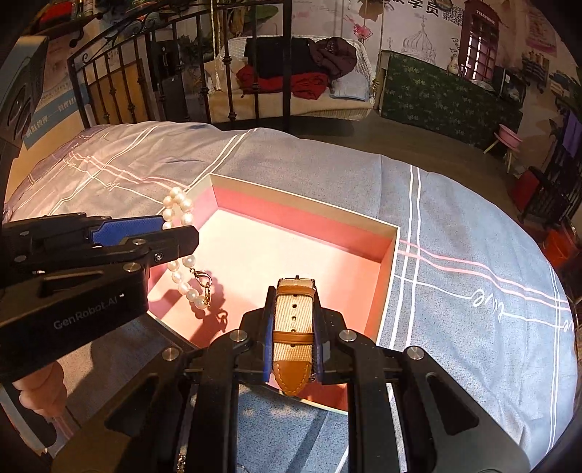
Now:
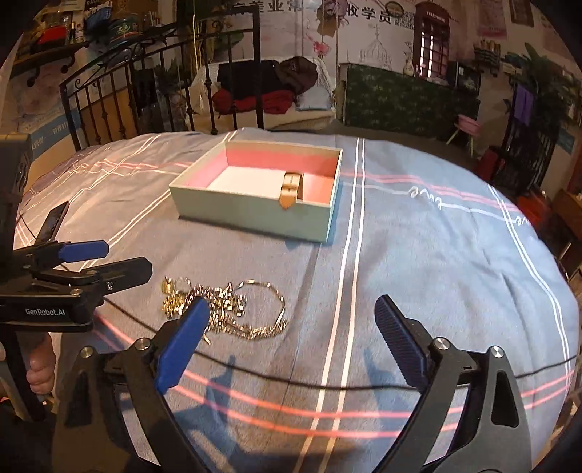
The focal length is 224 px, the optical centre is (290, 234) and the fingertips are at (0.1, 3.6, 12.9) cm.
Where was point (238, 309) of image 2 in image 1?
out of view
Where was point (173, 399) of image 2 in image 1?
out of view
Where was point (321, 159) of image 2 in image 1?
[360, 232]
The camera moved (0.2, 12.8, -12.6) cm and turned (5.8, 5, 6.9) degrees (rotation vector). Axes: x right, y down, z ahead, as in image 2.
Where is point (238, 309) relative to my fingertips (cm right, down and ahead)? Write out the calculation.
Match in image 1: out of view, so can't triangulate
Depth by eye ≈ 17.8 cm
Right of the camera ≈ -4.3 cm
Down from the camera ≈ 6.3 cm
From the fingertips = (right, down, depth) − fingertips = (-4.3, 6.3, 17.8) − (0.1, 3.6, 12.9) = (-4.4, 2.7, 4.9) cm
If I closed now, would that point be between the fingertips? no
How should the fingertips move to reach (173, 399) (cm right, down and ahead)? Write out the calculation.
Match in image 1: out of view, so can't triangulate
Depth by eye ≈ 10.9 cm
Right of the camera ≈ -8.2 cm
Down from the camera ≈ 11.5 cm
From the fingertips = (right, down, depth) − fingertips = (-8.2, 11.5, 10.9) − (0.1, 3.6, 12.9) = (-8.3, 7.9, -2.0) cm
If I closed now, would that point be between the fingertips? no
